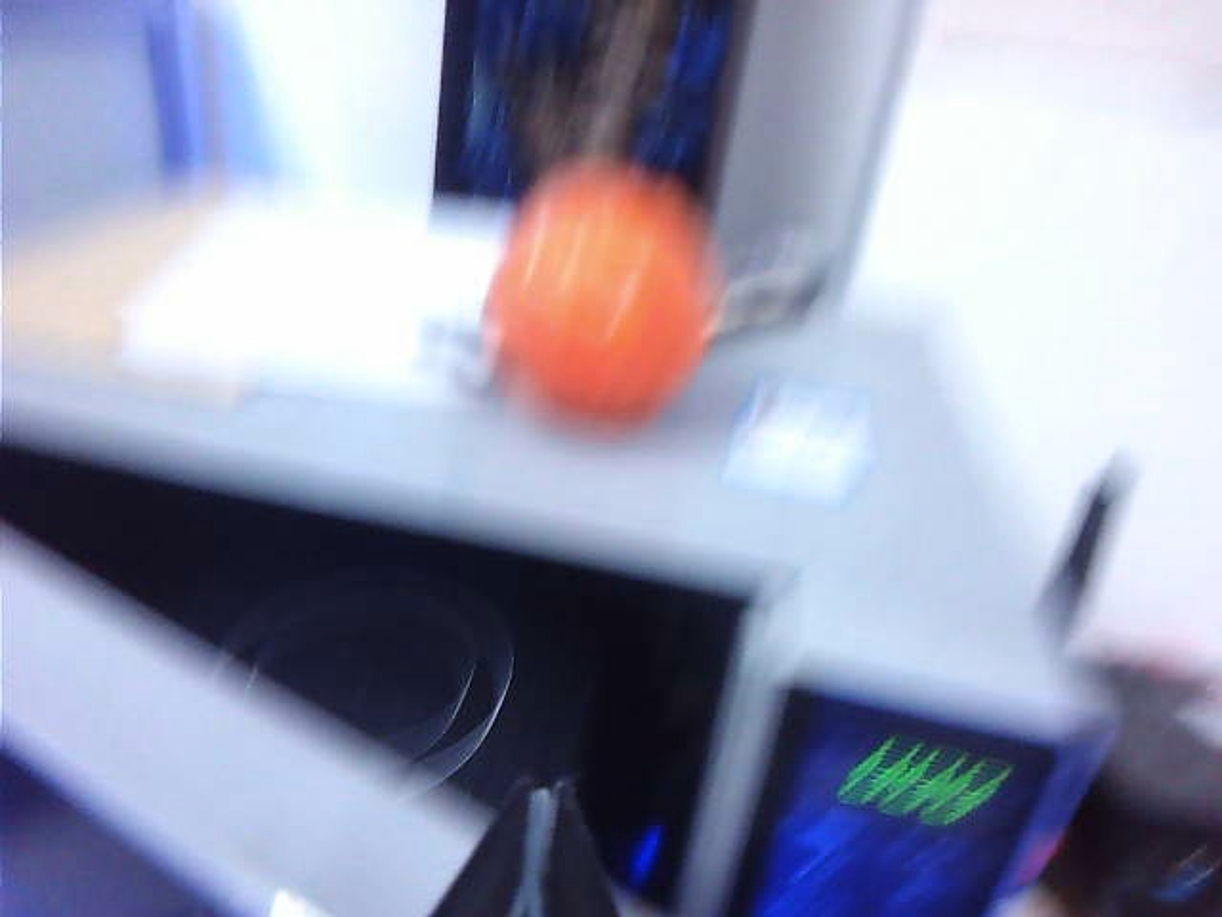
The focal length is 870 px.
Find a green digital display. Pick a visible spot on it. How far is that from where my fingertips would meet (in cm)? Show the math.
Where the fingertips would meet: pixel (540, 793), depth ≈ 9.6 cm
Green digital display: pixel (940, 784), depth ≈ 22.5 cm
Forward = object depth - fingertip depth = 22.5 - 9.6 = 12.9 cm
Right of the fingertips ≈ 9.1 cm
Down from the fingertips ≈ 4.8 cm
Straight-line distance = √(forward² + right² + down²) = √(12.9² + 9.1² + 4.8²) = 16.5 cm
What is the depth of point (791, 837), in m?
0.24
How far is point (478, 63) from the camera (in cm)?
65.5
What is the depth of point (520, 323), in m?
0.27
